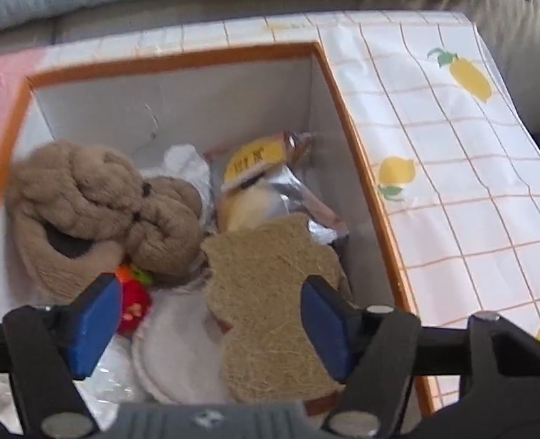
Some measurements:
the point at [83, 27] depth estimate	56.6 centimetres
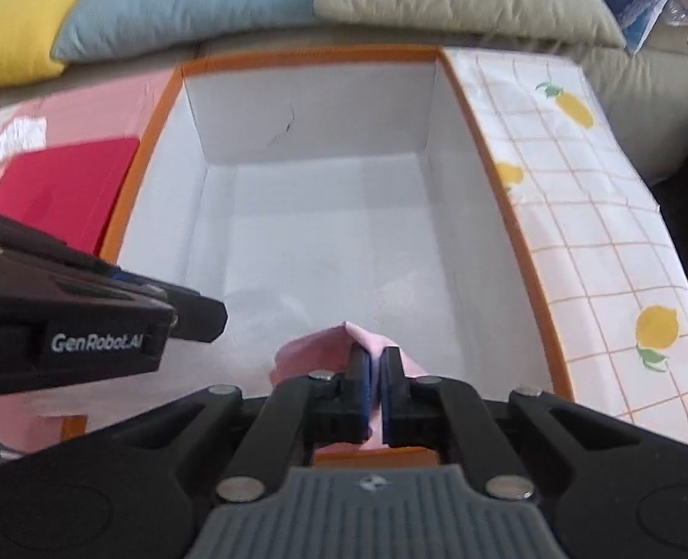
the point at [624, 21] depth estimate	56.3 centimetres
